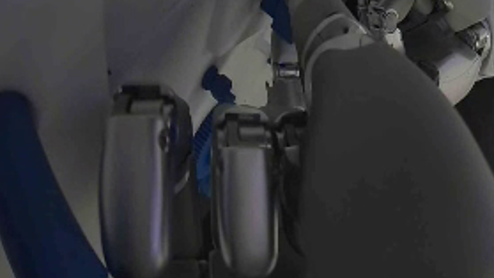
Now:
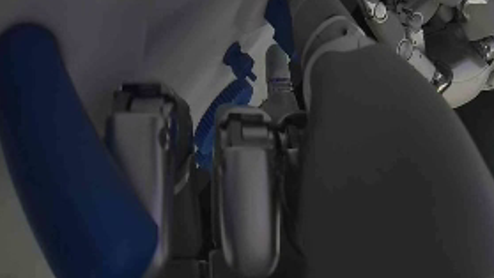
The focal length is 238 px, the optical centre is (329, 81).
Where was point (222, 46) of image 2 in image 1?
[196, 73]
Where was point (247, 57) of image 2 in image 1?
[224, 79]
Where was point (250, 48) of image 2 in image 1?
[228, 69]
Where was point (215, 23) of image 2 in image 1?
[185, 53]
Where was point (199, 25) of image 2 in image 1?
[168, 58]
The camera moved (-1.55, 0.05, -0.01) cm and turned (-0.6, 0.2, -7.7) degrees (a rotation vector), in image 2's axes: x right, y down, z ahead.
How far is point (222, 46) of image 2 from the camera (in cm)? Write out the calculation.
Same point in image 1: (196, 73)
Lens distortion: too large to triangulate
Depth by eye: about 12.9 cm
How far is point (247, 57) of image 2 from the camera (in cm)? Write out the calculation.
Same point in image 1: (224, 79)
Lens distortion: too large to triangulate
Depth by eye: about 14.2 cm
